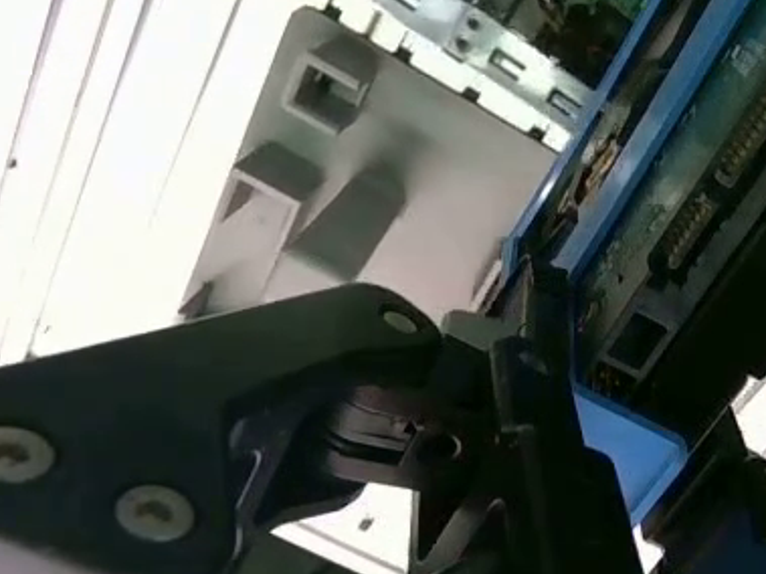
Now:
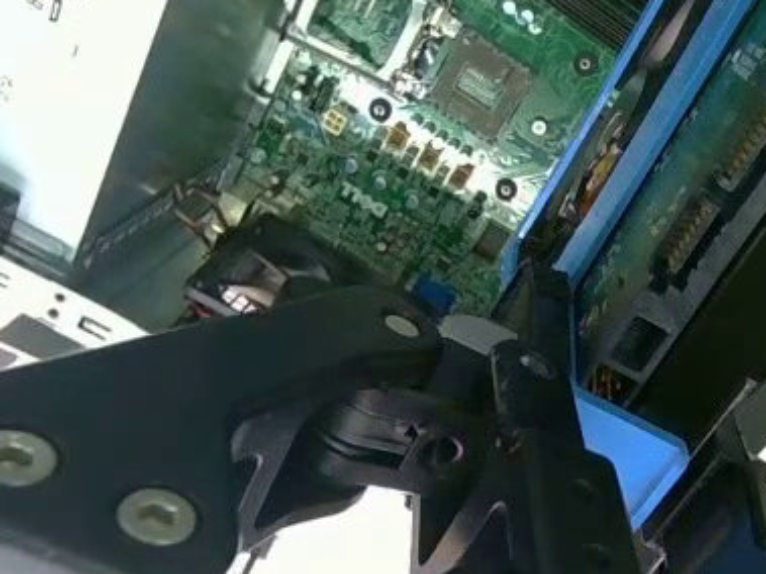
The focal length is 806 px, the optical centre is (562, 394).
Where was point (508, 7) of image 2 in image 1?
out of view
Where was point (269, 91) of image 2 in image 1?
out of view
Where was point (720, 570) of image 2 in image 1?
on the gripper
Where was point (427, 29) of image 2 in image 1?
out of view
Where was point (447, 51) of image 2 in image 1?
out of view
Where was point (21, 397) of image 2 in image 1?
on the gripper
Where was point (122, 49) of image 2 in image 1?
out of view
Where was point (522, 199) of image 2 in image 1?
out of view
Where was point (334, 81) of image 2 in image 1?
out of view
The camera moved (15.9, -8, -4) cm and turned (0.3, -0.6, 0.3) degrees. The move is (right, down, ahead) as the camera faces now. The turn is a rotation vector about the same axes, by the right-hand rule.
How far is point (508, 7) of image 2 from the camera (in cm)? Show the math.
In image 1: out of view, so can't triangulate
Depth by eye ≈ 37.2 cm
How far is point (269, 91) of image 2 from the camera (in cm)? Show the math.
In image 1: out of view, so can't triangulate
Depth by eye ≈ 40.1 cm
